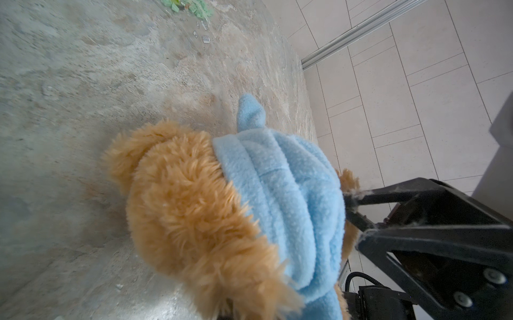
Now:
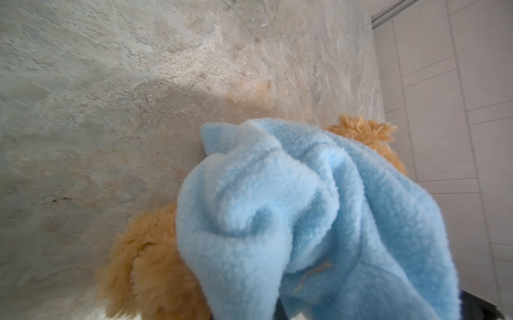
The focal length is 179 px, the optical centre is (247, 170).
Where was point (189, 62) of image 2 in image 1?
[115, 59]
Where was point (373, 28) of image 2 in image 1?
[303, 68]
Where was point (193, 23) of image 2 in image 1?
[121, 19]
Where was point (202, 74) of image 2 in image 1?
[132, 75]
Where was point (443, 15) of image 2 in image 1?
[348, 67]
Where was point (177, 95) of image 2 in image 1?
[93, 93]
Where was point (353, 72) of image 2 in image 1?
[290, 100]
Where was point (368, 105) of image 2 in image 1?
[304, 129]
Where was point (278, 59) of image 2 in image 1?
[223, 77]
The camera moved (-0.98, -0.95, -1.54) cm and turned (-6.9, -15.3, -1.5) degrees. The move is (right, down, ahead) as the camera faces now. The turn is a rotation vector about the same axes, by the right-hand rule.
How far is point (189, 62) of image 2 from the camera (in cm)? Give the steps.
In image 1: (115, 59)
Lens distortion: small, but non-square pixels can throw off triangulation
Estimated depth ~ 18.6 cm
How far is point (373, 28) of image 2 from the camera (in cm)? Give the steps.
In image 1: (303, 68)
Lens distortion: small, but non-square pixels can throw off triangulation
Estimated depth ~ 66.4 cm
